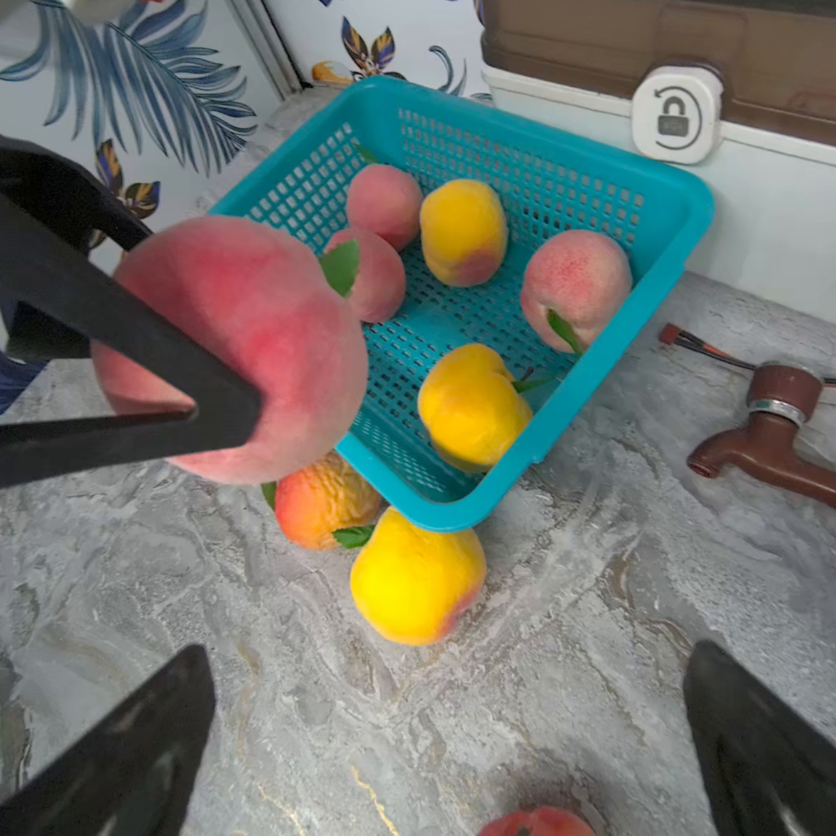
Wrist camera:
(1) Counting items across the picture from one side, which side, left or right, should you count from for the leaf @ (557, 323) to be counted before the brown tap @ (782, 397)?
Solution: left
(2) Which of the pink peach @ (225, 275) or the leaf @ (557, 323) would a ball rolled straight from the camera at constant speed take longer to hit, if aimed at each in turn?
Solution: the leaf
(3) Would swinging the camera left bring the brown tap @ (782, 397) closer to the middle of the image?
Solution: no
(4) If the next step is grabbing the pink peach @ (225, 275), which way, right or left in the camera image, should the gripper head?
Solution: left
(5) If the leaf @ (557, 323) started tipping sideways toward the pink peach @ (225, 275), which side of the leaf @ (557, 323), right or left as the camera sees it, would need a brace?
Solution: left
